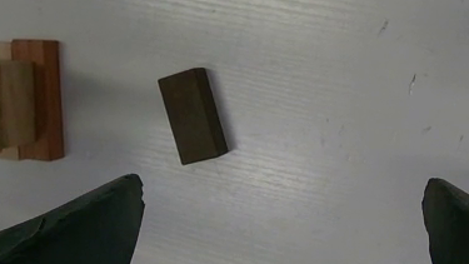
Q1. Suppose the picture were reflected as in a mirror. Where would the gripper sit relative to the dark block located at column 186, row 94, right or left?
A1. Left.

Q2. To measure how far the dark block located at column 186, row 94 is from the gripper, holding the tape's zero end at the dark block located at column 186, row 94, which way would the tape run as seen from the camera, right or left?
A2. Right.

